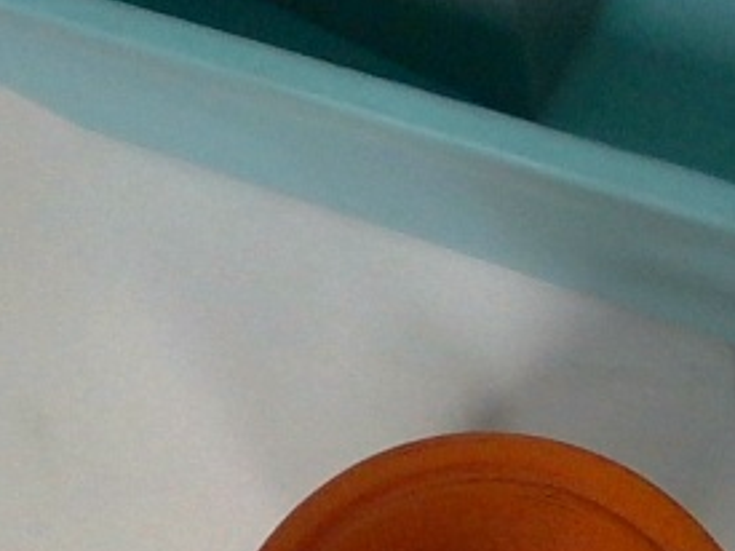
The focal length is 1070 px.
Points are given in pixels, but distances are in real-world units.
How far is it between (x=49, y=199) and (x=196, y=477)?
64 mm

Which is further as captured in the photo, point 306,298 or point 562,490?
point 306,298

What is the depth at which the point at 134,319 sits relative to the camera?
0.21 meters

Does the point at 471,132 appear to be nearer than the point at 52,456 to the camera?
Yes

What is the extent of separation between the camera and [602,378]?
19.1 centimetres

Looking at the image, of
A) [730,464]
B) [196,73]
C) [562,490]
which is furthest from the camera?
[730,464]

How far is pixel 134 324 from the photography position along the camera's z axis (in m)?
0.21

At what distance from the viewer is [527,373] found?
0.19 m

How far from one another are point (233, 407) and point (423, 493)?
0.12 metres

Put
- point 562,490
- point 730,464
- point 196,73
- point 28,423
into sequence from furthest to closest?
point 28,423
point 730,464
point 196,73
point 562,490

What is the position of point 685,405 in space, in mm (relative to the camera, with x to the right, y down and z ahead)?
(56, 23, 187)

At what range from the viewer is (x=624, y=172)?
0.308 feet

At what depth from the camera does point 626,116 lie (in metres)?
0.20

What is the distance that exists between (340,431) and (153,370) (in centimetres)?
3.8

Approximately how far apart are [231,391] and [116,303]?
29 millimetres

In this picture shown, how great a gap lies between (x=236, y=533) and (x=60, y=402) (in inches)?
1.72

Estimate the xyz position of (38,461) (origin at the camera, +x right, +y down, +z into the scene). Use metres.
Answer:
(-0.064, 0.036, 0.204)

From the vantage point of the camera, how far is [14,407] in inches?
8.13

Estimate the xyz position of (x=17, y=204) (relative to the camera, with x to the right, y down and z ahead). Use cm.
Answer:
(-7.1, -1.4, 21.5)

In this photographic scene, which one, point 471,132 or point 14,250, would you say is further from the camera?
point 14,250

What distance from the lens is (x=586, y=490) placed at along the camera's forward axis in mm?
86

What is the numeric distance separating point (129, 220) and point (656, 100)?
0.10 m

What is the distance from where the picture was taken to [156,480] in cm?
19.9
